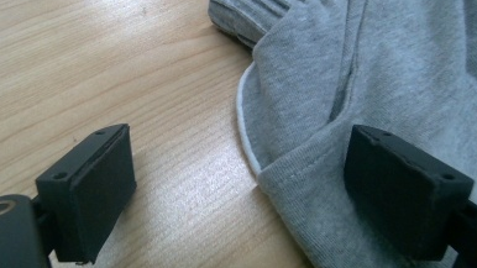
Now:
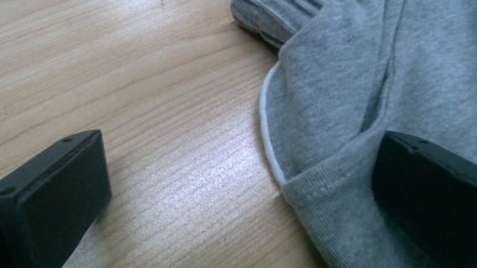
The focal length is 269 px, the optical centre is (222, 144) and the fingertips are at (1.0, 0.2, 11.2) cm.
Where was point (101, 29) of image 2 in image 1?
[86, 36]
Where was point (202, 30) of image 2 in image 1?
[182, 34]
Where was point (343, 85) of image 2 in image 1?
[309, 80]
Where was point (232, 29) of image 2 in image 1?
[211, 32]
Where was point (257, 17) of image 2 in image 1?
[232, 21]
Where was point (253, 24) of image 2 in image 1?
[230, 27]
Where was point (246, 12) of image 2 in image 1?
[222, 16]
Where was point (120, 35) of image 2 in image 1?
[104, 41]
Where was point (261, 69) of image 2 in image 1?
[238, 70]
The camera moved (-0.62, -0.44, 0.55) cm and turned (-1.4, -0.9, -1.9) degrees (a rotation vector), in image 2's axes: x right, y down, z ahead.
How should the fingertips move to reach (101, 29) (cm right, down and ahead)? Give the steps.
Same point in image 1: (86, 36)
Lens distortion: small
Corrected for the turn = (86, 36) rotated by (1.4, 0.9, 1.9) degrees = (94, 25)
Disparity in x = 94 − 101 = -7 px, too small to triangulate
Depth ≈ 12.6 cm
Right of the camera = (x − centre x) × depth / focal length = (101 − 222) × 12.6 / 269 = -5.7 cm
Down from the camera = (y − centre y) × depth / focal length = (29 − 144) × 12.6 / 269 = -5.4 cm
From the fingertips = (right, down, depth) − fingertips = (-5.7, -5.4, 12.6) − (1.0, 0.2, 11.2) = (-6.7, -5.6, 1.4) cm
Is that point where the fingertips would close? no
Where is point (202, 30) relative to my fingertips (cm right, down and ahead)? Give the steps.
Same point in image 1: (182, 34)
Lens distortion: small
Corrected for the turn = (182, 34) rotated by (1.4, 0.9, 1.9) degrees = (190, 25)
Disparity in x = 190 − 202 = -12 px
Pixels from centre = 190 − 222 = -32 px
Depth = (focal length × move right − pixels from centre × move ahead) / disparity = (269 × (-0.62) − (-32) × 0.55) / (-12) = (-166.78 − (-17.6)) / (-12) = -149.18 / (-12) = 12.4 cm
Right of the camera = (x − centre x) × depth / focal length = (202 − 222) × 12.4 / 269 = -0.9 cm
Down from the camera = (y − centre y) × depth / focal length = (30 − 144) × 12.4 / 269 = -5.3 cm
From the fingertips = (right, down, depth) − fingertips = (-0.9, -5.3, 12.4) − (1.0, 0.2, 11.2) = (-1.9, -5.5, 1.2) cm
Is that point where the fingertips would close? no
